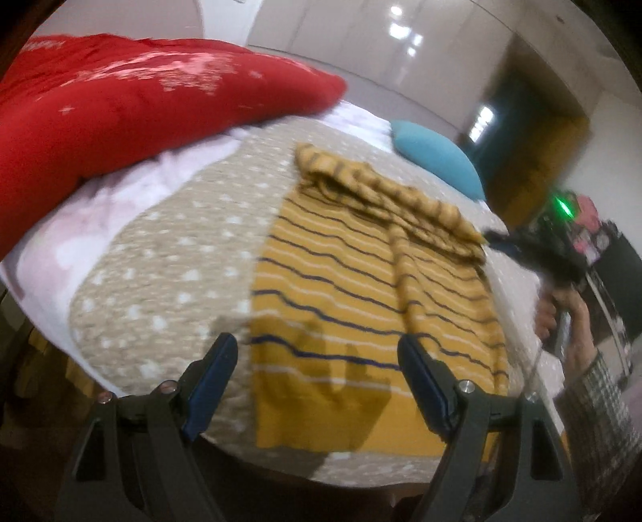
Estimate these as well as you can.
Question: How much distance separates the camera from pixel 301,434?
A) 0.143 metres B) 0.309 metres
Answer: A) 0.143 metres

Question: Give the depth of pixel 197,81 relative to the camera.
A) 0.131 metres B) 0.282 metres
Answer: B) 0.282 metres

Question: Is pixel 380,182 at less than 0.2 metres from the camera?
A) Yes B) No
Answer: B) No

